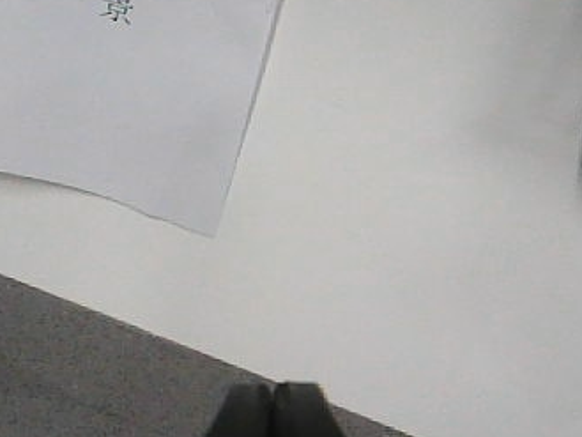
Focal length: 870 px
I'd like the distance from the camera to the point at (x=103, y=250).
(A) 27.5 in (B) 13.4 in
(A)
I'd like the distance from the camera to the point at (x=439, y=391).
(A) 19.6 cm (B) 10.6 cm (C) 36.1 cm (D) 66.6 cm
(D)
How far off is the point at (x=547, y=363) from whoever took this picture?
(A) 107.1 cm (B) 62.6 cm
(B)
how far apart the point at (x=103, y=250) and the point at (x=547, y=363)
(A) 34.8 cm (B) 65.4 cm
(A)
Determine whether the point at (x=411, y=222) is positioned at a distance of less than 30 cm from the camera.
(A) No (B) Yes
(A)
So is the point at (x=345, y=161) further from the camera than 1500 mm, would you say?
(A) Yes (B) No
(B)
